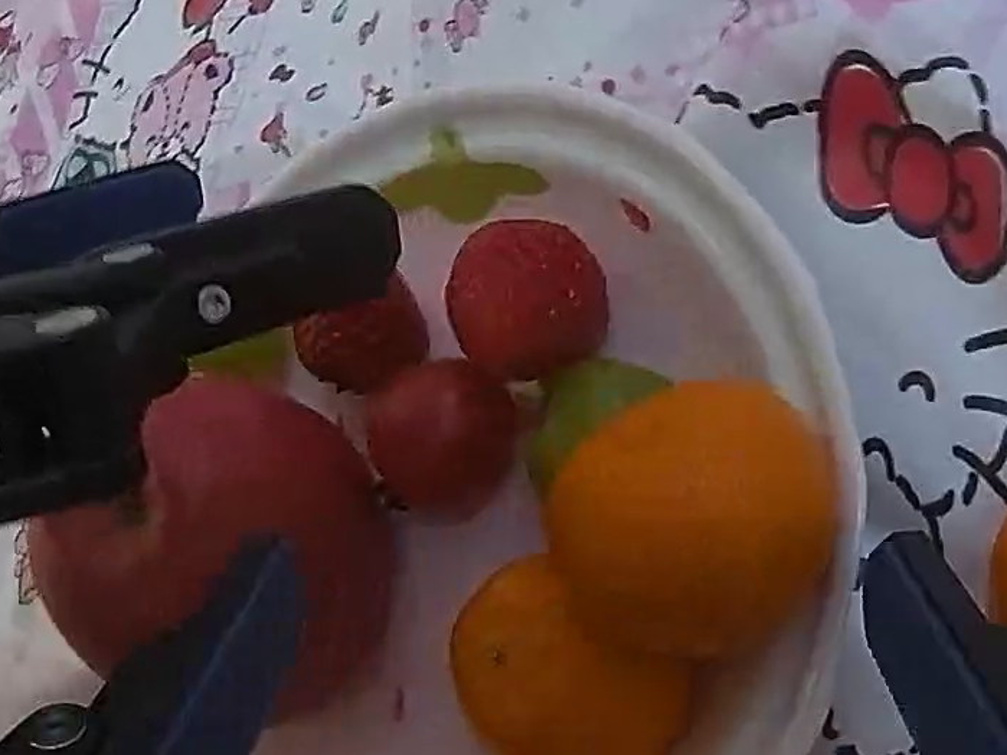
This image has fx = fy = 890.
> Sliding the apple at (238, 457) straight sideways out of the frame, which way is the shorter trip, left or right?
Left
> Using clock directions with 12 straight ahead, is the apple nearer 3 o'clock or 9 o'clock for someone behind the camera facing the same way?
9 o'clock
